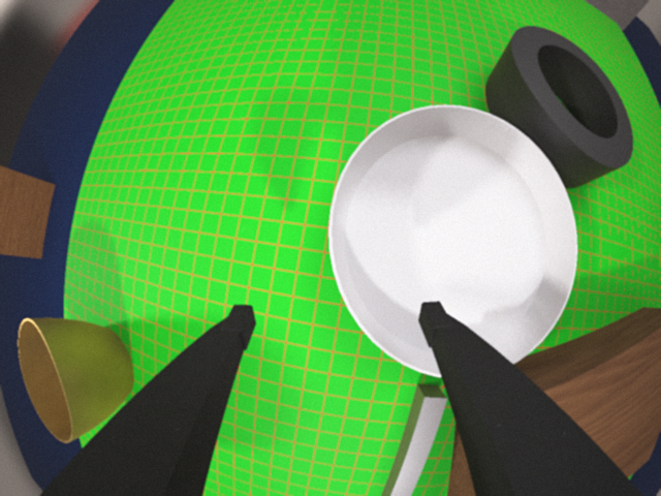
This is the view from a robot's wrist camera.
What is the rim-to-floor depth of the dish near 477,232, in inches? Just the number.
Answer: 0.9
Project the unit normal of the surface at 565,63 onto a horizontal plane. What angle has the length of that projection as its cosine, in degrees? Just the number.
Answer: 0
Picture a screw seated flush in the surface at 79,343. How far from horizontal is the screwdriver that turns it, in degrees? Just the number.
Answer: 6
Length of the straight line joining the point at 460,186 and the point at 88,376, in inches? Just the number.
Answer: 10.0
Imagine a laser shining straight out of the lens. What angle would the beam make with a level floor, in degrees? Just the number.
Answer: 82
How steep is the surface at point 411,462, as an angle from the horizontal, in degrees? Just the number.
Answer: 0
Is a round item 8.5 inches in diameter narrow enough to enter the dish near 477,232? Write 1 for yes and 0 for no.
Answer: 0
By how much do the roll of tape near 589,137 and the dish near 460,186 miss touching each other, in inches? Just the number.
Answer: 0.3
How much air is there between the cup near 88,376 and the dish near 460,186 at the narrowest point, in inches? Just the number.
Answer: 6.5
